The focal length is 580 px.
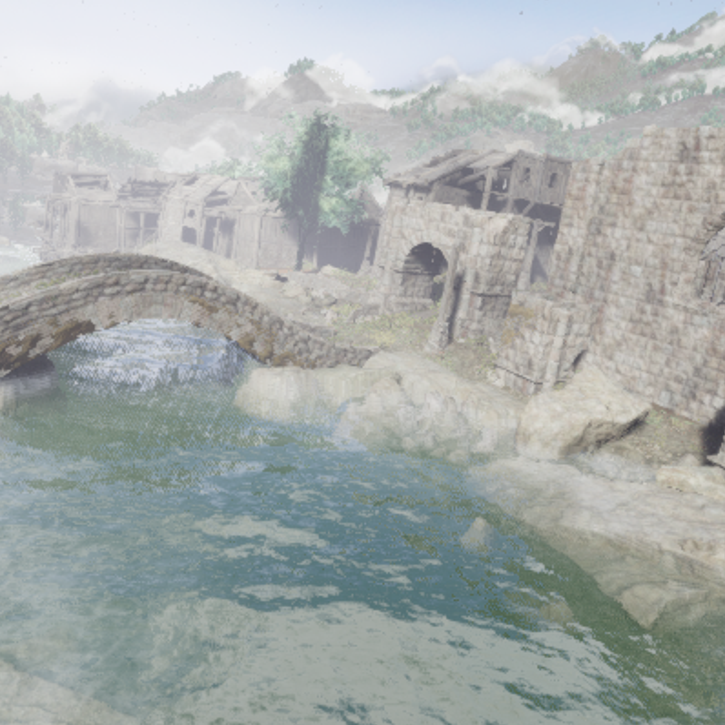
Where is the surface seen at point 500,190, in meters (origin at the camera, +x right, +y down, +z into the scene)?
(11.81, -14.96, 49.85)

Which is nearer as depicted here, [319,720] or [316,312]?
[319,720]

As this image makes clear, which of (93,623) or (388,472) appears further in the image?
(388,472)

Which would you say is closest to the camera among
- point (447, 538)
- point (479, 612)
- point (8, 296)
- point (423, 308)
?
point (479, 612)

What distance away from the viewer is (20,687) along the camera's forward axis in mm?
8847

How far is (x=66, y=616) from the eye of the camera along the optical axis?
421 inches

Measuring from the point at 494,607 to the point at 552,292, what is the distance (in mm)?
15271

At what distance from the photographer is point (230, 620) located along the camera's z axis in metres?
11.6

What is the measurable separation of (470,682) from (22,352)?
15.4 meters

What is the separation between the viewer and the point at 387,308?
1269 inches

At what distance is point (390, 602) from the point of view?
12.7 metres

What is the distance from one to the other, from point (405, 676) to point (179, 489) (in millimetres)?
8066

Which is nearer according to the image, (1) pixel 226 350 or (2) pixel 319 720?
(2) pixel 319 720

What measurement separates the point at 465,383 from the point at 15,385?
1609cm

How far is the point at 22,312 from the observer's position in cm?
1736

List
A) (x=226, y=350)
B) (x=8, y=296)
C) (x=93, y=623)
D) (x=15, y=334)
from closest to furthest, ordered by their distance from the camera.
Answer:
1. (x=93, y=623)
2. (x=15, y=334)
3. (x=8, y=296)
4. (x=226, y=350)

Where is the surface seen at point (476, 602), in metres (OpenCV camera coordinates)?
(2.42, 5.09, 12.91)

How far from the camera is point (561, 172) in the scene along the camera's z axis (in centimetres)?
3844

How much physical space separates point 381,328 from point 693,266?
14274 mm

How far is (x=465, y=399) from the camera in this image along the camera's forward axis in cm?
2310

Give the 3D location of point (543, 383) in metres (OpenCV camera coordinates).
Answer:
(6.99, 0.75, 22.90)

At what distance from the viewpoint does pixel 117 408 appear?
20530mm

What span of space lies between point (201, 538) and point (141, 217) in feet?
227
